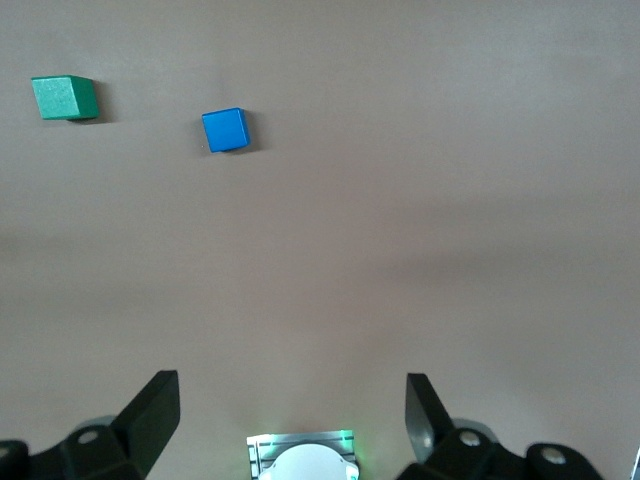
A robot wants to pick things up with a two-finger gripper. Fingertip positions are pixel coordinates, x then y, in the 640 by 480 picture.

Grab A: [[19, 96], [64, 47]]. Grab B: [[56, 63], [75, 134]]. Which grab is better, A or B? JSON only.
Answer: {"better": "B", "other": "slips"}

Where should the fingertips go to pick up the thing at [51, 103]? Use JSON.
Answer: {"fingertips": [[63, 67], [80, 130]]}

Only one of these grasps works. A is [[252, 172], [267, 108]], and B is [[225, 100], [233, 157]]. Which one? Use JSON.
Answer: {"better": "B", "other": "slips"}

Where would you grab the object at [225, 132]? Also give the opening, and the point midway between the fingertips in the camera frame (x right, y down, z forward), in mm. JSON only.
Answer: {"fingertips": [[203, 135], [255, 124]], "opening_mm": 73, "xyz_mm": [-128, -154, 533]}

